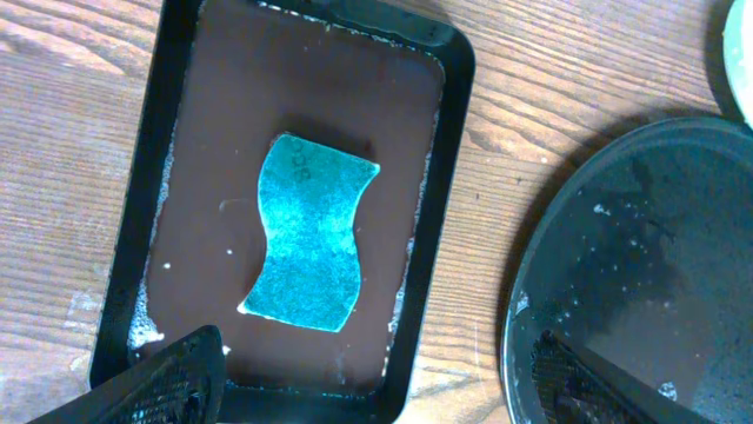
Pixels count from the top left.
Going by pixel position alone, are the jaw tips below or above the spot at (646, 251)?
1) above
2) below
2)
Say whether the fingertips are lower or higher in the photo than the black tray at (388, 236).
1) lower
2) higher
1)
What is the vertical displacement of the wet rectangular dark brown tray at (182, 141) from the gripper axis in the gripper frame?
up by 0.4 centimetres
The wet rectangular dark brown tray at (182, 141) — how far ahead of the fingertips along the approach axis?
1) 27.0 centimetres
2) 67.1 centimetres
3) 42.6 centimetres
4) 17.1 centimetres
4)
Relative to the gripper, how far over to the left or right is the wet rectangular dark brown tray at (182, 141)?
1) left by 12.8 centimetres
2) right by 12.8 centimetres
1)
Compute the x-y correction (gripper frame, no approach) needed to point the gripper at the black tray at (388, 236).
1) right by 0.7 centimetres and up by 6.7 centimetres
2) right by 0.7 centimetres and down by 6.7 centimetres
2)
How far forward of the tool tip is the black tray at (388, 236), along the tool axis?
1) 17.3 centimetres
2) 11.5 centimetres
1)
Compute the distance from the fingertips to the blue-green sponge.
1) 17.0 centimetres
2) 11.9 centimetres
1)
